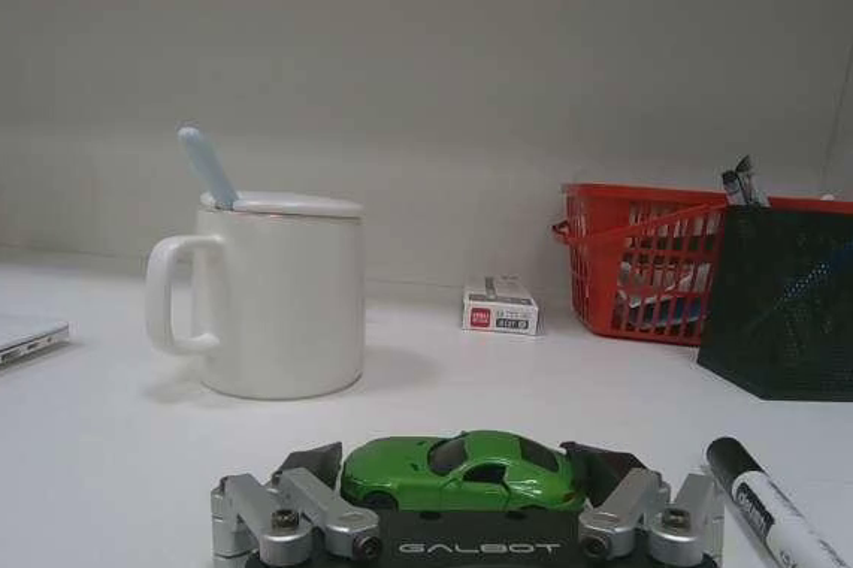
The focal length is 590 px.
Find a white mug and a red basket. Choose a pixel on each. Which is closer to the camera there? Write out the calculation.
White mug: pixel (280, 260), depth ≈ 26.7 cm
Red basket: pixel (644, 242), depth ≈ 42.2 cm
Compare the depths: 26.7 < 42.2
Closer: white mug
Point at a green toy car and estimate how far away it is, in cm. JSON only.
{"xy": [475, 470], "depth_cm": 18.4}
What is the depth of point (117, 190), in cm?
65.6
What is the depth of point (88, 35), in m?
0.618
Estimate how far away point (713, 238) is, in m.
0.407
